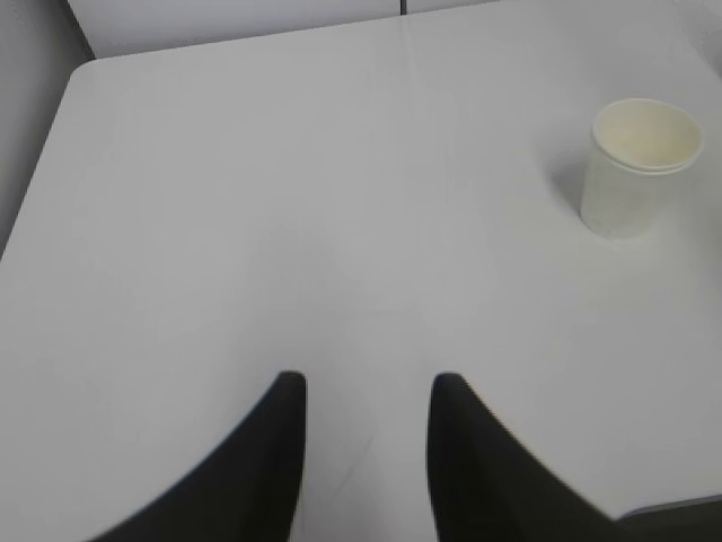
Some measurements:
Is the camera closer to pixel (263, 322) than to pixel (111, 33)?
A) No
B) Yes
B) Yes
Check which of pixel (182, 17) and pixel (662, 229) is farther from the camera.
A) pixel (662, 229)
B) pixel (182, 17)
B) pixel (182, 17)
What's the depth of pixel (273, 43) in this frame?
A) 661 mm
B) 2258 mm
C) 1221 mm
D) 4173 mm
A) 661 mm
Please report the distance between the lens and pixel (613, 244).
A) 216 mm
B) 109 mm
C) 428 mm
C) 428 mm
Check: pixel (129, 378) nearer than 200 mm to camera?
A) Yes
B) No
B) No
